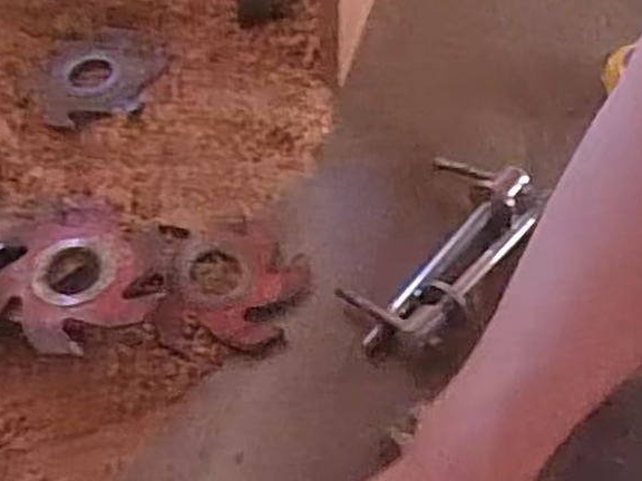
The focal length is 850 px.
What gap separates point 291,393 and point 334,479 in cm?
5.9

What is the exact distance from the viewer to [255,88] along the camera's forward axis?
0.677 m

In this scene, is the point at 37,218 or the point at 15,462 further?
the point at 37,218

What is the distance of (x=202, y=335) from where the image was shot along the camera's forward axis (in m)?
0.541

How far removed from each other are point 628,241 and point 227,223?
1.036 ft

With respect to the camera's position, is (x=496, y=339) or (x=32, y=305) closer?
(x=496, y=339)

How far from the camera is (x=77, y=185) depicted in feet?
1.977

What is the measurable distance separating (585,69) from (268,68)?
0.257 metres

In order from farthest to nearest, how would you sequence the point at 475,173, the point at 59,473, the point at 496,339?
1. the point at 475,173
2. the point at 59,473
3. the point at 496,339

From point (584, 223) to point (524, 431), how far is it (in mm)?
91

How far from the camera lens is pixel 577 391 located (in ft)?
1.163

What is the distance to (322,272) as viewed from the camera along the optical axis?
1.870 ft

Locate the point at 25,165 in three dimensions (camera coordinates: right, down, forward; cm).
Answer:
(-21.7, -5.5, 62.4)

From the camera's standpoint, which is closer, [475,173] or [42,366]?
[42,366]

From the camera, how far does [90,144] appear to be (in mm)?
639

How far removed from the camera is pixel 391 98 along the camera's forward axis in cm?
66.9

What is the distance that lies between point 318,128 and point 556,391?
34.5 centimetres

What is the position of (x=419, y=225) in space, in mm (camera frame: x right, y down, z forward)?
(70, -11, 597)

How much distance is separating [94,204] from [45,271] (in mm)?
73

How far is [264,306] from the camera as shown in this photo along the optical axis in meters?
0.554

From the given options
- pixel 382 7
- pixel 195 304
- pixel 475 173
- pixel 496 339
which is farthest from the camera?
pixel 382 7

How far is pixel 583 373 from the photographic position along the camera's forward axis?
353 millimetres

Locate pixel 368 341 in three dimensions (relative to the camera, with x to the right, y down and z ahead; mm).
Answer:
(30, 64, 541)
